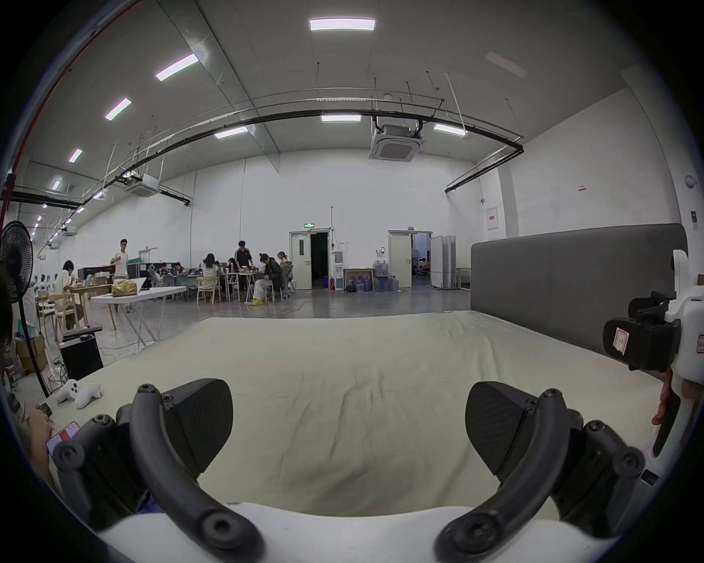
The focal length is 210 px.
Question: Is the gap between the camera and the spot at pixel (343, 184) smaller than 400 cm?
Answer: no

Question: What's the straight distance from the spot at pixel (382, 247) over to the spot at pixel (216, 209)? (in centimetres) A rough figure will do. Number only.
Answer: 658

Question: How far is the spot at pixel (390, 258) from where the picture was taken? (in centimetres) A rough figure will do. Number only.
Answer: 743

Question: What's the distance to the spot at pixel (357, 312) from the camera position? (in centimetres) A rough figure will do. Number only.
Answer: 407

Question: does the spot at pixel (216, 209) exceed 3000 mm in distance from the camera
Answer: yes

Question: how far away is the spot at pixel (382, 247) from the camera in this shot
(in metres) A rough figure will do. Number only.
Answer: 7.36

